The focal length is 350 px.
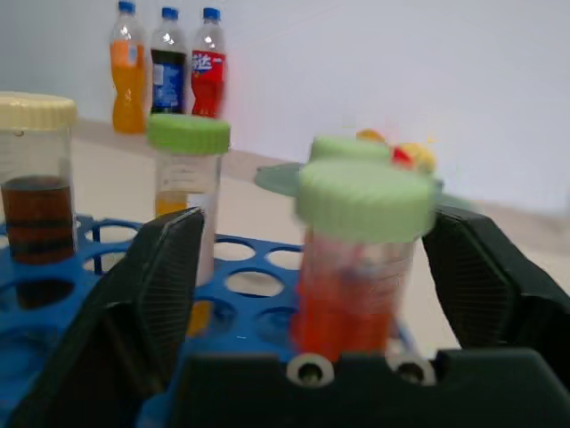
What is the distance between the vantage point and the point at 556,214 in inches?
21.04

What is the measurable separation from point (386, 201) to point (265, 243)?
0.144 metres

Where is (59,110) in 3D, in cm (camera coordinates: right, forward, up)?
(-9.3, 14.6, 4.4)

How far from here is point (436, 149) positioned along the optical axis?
1.859ft

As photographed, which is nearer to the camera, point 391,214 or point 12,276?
point 391,214

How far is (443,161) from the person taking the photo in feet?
1.864

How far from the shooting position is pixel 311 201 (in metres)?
0.089

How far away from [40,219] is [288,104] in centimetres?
52.8

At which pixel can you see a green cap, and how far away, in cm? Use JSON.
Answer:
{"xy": [365, 203], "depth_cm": 7.9}

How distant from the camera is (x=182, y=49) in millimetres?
658

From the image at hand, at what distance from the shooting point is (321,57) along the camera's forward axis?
0.592 metres

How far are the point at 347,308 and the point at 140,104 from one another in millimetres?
734

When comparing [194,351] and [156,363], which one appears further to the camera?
[194,351]

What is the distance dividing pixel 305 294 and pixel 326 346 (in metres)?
0.017

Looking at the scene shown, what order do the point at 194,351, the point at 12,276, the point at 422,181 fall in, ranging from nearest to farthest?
the point at 422,181 < the point at 194,351 < the point at 12,276

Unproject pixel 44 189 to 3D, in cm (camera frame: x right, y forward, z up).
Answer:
(-10.3, 15.3, 1.1)

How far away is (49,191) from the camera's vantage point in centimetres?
15.4

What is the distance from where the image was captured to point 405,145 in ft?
1.847
